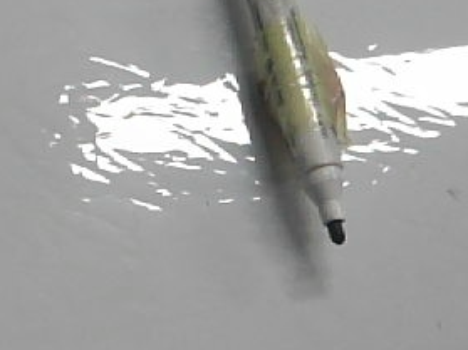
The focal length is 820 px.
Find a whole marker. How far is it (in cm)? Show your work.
Location: (296, 67)
Edge pixels: (263, 89), (333, 64)
Size in pixels = √((333 − 263)² + (89 − 64)²) = 74 px
Actual size ≈ 2.6 cm
Depth = focal length × actual size ÷ size in pixels = 820 × 2.6 ÷ 74 = 28.8 cm
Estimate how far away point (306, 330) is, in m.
0.272
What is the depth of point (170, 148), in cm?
29.6
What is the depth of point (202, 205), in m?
0.288
